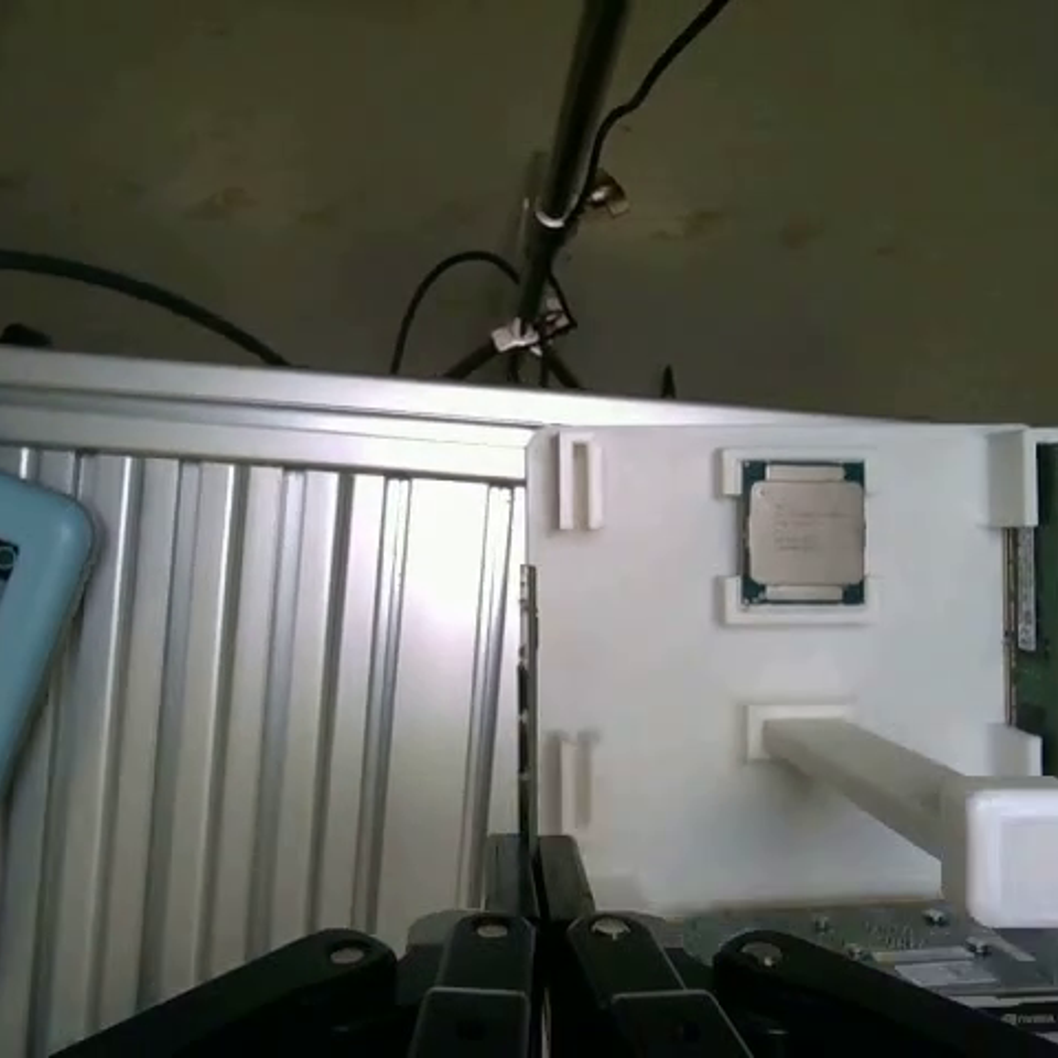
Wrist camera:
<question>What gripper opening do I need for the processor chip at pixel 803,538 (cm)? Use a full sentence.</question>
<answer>A gripper closing on the processor chip at pixel 803,538 needs an opening of about 4.4 cm.</answer>
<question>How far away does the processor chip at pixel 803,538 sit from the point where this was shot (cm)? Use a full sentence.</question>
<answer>The processor chip at pixel 803,538 is at a depth of 30.7 cm.</answer>
